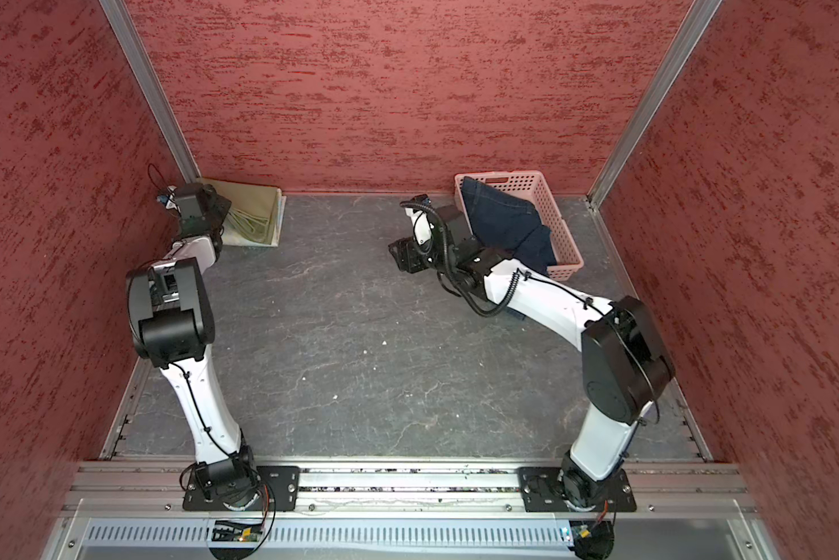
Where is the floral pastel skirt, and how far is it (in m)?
(283, 199), 1.218 m
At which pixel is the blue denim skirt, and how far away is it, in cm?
(493, 210), 117.4 cm
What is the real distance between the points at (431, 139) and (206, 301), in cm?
73.6
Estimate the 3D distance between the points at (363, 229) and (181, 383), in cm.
65.8
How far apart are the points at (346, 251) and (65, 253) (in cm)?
60.3
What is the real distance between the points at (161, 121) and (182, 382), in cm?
72.5
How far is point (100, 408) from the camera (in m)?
0.83
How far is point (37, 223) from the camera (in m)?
0.68
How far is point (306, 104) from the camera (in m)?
1.03
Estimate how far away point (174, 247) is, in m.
0.75
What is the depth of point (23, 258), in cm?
64.5
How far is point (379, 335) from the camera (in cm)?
95.6
